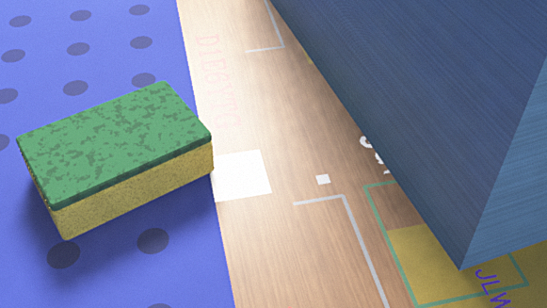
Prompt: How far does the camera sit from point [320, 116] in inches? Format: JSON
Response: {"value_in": 16.1}

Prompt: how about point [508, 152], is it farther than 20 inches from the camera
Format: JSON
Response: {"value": false}

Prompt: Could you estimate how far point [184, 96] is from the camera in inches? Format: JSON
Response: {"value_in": 16.6}

